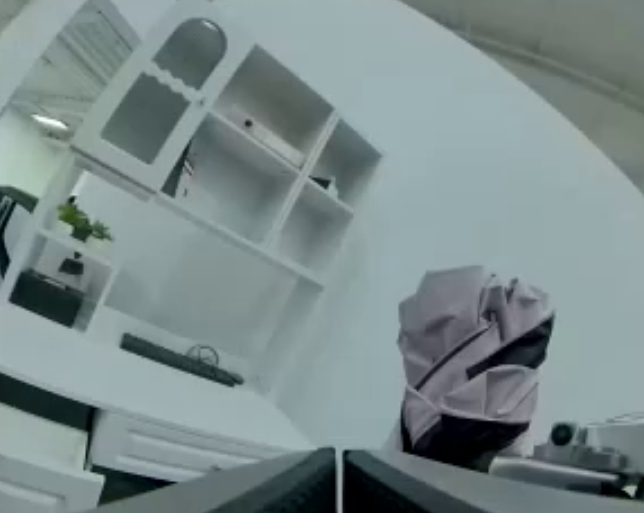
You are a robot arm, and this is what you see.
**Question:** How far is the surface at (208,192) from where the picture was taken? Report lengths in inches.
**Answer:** I'd say 51.1in.

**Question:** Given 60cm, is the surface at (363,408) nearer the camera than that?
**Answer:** no

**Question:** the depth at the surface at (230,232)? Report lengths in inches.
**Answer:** I'd say 43.8in.

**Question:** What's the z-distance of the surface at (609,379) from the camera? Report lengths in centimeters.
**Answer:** I'd say 112.6cm.

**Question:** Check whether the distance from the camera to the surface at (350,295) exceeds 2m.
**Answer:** no

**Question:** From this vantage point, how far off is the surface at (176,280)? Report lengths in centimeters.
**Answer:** It's 153.5cm away.

